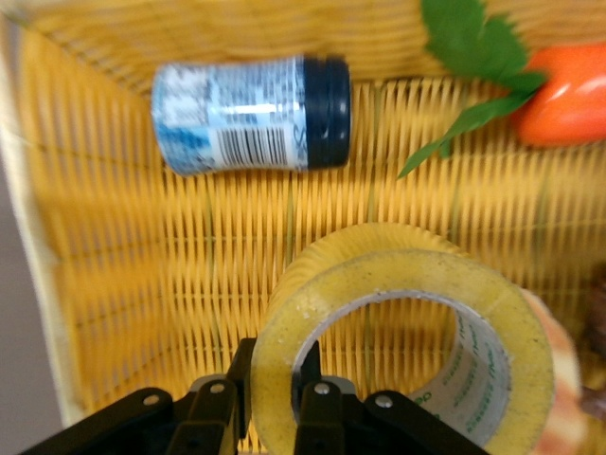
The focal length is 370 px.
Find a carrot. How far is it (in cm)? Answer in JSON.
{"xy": [568, 94], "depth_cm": 14.5}
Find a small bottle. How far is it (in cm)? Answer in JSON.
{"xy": [251, 114], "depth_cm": 14.3}
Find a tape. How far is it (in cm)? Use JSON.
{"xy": [407, 321], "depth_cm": 20.7}
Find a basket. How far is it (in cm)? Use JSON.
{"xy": [142, 284], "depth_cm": 19.8}
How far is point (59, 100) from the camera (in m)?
0.151
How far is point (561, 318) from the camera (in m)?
0.197
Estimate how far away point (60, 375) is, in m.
0.164
